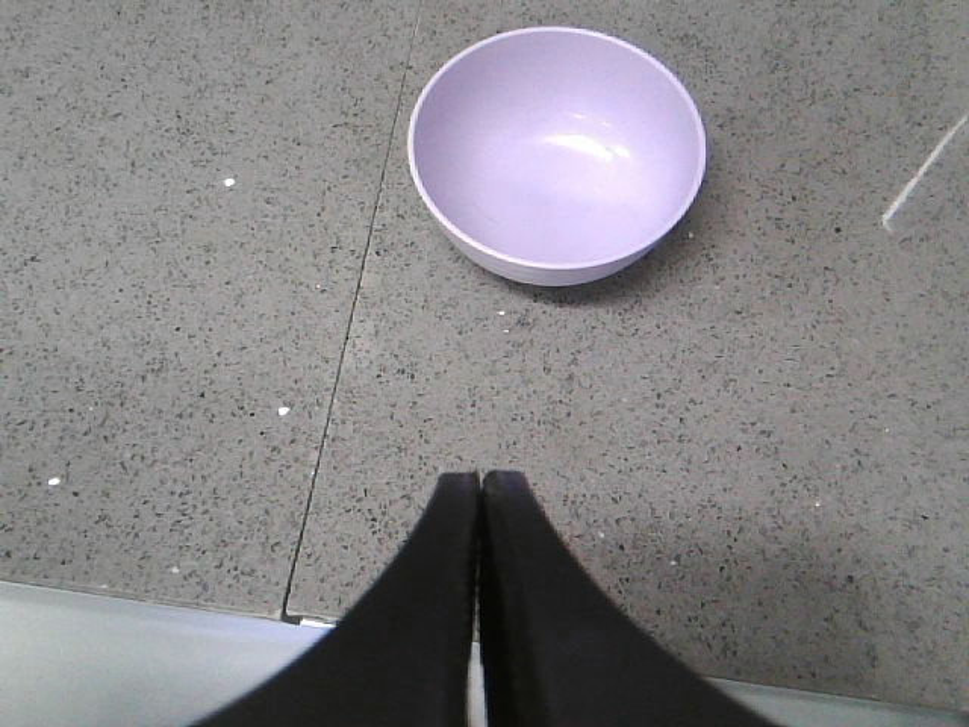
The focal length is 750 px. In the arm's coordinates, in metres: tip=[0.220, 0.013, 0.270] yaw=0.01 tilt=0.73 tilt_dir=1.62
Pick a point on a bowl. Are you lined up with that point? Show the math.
Bowl: pixel (556, 143)
Spot straight below the gripper: (491, 588)
Error right in the picture ≈ 0.031 m
Error up in the picture ≈ 0.217 m
Picture right, in the arm's axes = (cos(yaw), sin(yaw)) = (cos(0.01), sin(0.01)) = (1.000, 0.010)
Picture up, in the arm's axes = (-sin(yaw), cos(yaw)) = (-0.010, 1.000)
Move = error right × picture right + error up × picture up = 0.031 × (1.000, 0.010) + 0.217 × (-0.010, 1.000) = (0.029, 0.217) m
New position = tip + move = (0.220, 0.013) + (0.029, 0.217) = (0.249, 0.230) m
Length of the move = √(0.029² + 0.217²) = 0.219 m
Lined up (within 0.02 m)? 0.219 ≥ 0.02, so no
